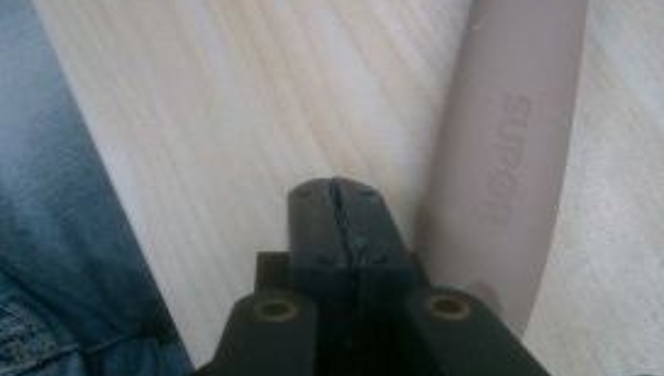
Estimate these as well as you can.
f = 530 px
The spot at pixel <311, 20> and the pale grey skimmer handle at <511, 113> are 0.051 meters apart.
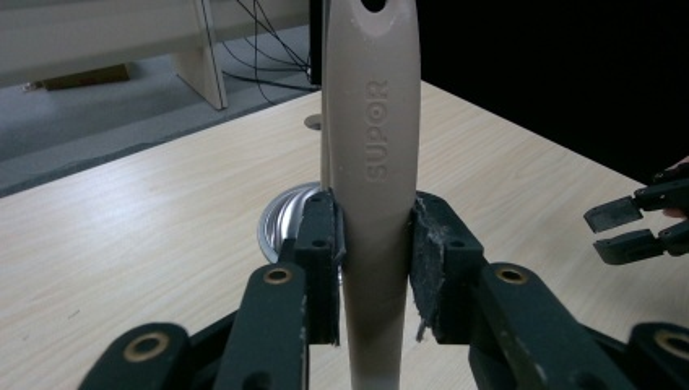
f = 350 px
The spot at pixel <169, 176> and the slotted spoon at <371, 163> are 0.418 meters apart.
